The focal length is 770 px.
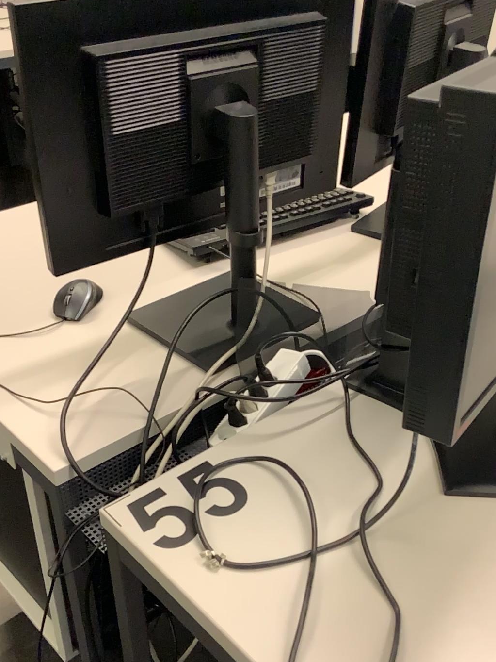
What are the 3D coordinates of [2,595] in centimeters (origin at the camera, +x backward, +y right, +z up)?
(-168, -54, -58)

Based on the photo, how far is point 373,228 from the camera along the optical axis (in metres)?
1.63

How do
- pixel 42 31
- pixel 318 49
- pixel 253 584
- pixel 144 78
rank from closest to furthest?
pixel 253 584 → pixel 42 31 → pixel 144 78 → pixel 318 49

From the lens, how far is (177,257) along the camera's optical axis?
1518 mm

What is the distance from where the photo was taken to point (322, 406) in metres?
1.13

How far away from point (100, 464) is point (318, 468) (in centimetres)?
30

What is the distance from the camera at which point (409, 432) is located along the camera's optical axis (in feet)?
3.28

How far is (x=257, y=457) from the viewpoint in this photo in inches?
40.3

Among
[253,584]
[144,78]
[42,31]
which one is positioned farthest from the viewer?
[144,78]

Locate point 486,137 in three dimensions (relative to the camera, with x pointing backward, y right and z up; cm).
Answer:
(-64, 20, 16)

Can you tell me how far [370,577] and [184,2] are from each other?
0.78m

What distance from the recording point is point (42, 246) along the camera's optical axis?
3.77ft

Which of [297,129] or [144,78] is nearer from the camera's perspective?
[144,78]

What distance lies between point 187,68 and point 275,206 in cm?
54

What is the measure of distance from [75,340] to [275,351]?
1.07 ft

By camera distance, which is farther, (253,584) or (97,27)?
(97,27)

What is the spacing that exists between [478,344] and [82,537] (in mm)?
612

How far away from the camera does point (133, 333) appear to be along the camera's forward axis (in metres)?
1.28

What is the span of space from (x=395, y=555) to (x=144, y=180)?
617 millimetres

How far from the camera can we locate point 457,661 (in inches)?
29.8

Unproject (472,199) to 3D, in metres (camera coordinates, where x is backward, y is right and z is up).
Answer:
(-0.67, 0.19, 0.11)

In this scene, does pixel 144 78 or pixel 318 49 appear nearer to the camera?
pixel 144 78

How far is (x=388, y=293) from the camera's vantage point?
80cm
